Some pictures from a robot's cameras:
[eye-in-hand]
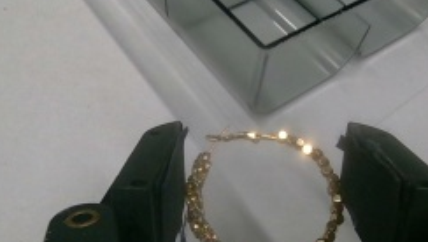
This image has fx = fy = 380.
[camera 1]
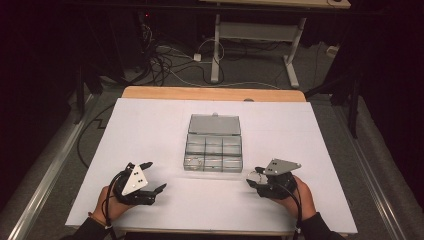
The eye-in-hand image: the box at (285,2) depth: 19.6 cm
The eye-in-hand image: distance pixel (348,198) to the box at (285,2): 12.8 cm
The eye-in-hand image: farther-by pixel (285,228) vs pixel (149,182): 5.9 cm
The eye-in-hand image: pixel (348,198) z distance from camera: 9.7 cm
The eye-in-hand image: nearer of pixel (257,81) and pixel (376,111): Pixel (257,81)
